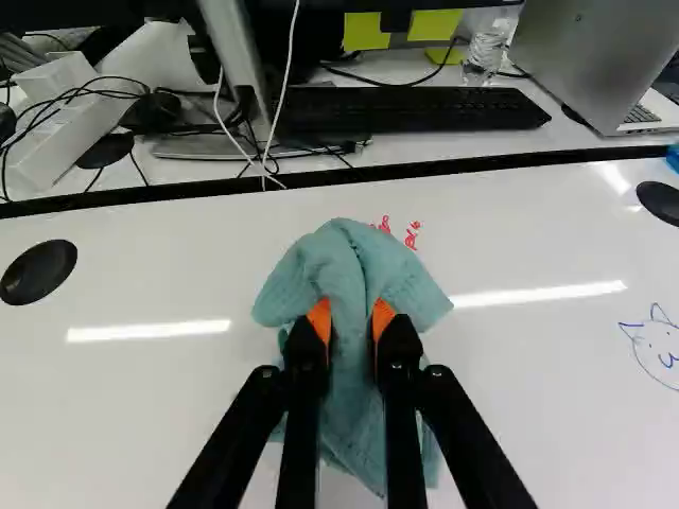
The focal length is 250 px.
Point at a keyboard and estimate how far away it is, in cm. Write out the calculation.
Location: (414, 109)
Endpoints: (281, 112), (542, 109)
Size in pixels = √((542 - 281)² + (112 - 109)²) = 261 px
Physical size ≈ 42.4 cm
Distance from the camera = focal length · physical size / size in pixels = 250 · 42.4 / 261 = 40.6 cm
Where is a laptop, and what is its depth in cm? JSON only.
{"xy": [605, 64], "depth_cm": 37.2}
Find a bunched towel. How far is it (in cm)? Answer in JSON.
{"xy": [345, 256], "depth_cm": 14.3}
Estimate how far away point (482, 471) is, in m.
0.084
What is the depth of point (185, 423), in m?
0.209
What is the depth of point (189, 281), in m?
0.278
